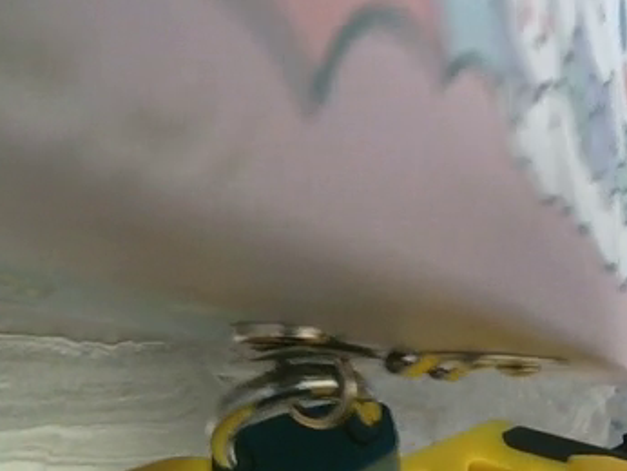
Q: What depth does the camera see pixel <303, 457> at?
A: 0.091 m
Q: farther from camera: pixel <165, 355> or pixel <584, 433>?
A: Pixel <584, 433>
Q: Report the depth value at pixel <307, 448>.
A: 0.091 m
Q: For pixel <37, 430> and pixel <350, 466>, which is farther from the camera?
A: Pixel <37, 430>
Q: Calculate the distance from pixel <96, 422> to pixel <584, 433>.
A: 0.443 m
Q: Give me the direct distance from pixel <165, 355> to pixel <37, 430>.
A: 0.031 m
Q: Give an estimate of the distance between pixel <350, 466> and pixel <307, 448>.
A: 0.007 m
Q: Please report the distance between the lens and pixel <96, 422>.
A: 0.143 m
